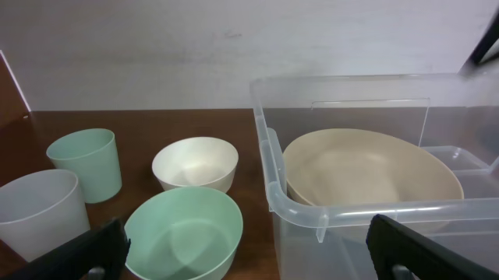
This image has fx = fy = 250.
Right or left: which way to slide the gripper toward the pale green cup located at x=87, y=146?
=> Left
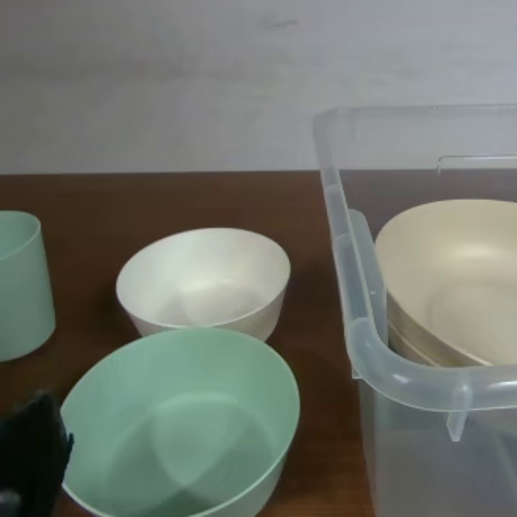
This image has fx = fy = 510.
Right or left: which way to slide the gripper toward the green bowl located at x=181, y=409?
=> Left
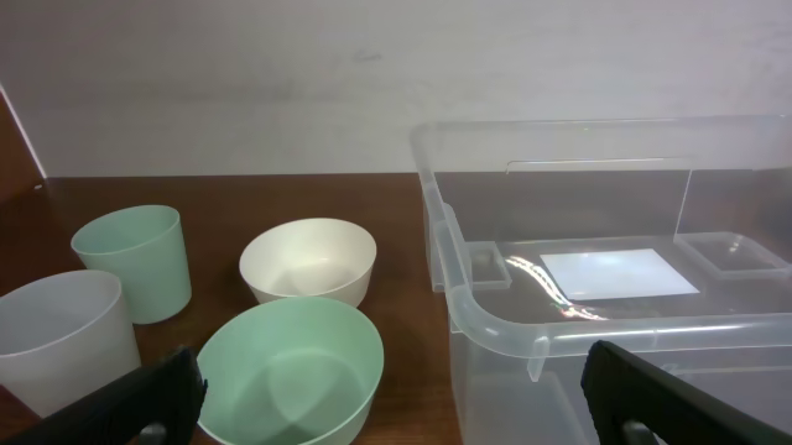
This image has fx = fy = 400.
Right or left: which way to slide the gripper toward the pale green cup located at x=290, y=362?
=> Left
